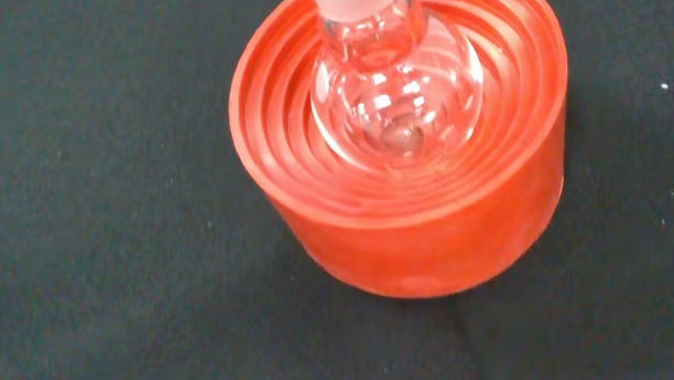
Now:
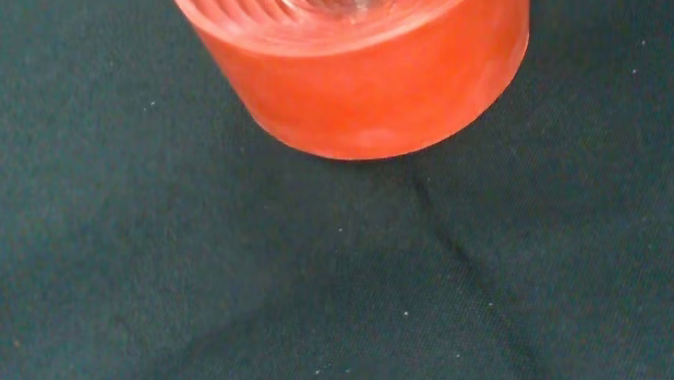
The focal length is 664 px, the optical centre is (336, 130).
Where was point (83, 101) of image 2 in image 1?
[145, 220]
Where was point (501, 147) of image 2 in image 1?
[537, 293]
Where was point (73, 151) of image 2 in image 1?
[136, 270]
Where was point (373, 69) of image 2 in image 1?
[420, 238]
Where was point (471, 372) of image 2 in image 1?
out of view
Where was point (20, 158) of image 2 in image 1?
[87, 275]
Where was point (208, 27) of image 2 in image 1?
[270, 192]
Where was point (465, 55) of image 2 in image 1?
[504, 219]
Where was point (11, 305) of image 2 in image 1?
out of view
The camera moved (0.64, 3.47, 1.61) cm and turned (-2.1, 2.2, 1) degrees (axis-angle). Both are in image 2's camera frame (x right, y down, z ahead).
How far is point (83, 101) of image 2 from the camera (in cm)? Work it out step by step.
Match in image 1: (145, 220)
Lens distortion: small
With the camera's turn undone = (145, 220) rotated by (2.1, -2.2, -1) degrees = (119, 200)
Parallax in y = 200 - 101 = 99 px
Pixels from centre = 200 - 130 = 70 px
Depth = (focal length · move down - pixels from centre · move ahead) / parallax = (664 · 3.47 - 70 · 1.61) / 99 = (2304.08 - 112.7) / 99 = 2191.38 / 99 = 22.1 cm
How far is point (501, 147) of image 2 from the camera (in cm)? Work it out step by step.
Match in image 1: (537, 293)
Lens distortion: small
With the camera's turn undone = (537, 293) rotated by (2.1, -2.2, -1) degrees = (511, 263)
Parallax in y = 263 - 147 = 116 px
Pixels from centre = 263 - 130 = 133 px
Depth = (focal length · move down - pixels from centre · move ahead) / parallax = (664 · 3.47 - 133 · 1.61) / 116 = (2304.08 - 214.13) / 116 = 2089.95 / 116 = 18.0 cm
